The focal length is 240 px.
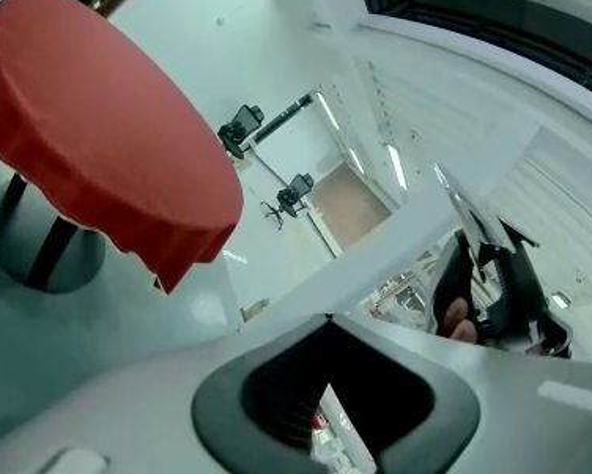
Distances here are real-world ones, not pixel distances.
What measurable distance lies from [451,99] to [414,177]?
2.666 metres

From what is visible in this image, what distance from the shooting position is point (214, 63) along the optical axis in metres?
3.091

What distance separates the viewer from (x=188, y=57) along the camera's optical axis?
9.400 ft

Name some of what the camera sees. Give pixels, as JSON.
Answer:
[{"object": "table", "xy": [88, 145]}]

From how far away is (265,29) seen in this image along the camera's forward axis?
289.2 cm

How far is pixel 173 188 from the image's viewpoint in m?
0.531

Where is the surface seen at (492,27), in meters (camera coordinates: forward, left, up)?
(1.483, -2.132, 2.286)

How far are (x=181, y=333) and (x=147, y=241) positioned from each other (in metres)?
0.926

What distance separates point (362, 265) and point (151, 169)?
1077 mm

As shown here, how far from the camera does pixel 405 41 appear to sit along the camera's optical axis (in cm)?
176.1

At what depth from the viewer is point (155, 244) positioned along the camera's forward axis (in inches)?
18.37

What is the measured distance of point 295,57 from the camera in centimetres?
341.6

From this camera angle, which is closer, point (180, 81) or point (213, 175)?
point (213, 175)

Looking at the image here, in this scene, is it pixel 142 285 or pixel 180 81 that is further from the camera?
pixel 180 81

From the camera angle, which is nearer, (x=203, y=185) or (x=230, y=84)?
(x=203, y=185)

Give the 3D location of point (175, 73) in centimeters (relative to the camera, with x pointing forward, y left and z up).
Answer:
(298.0, 192.2, 242.9)

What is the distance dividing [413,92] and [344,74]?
1.789m

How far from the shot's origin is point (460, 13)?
1734 mm
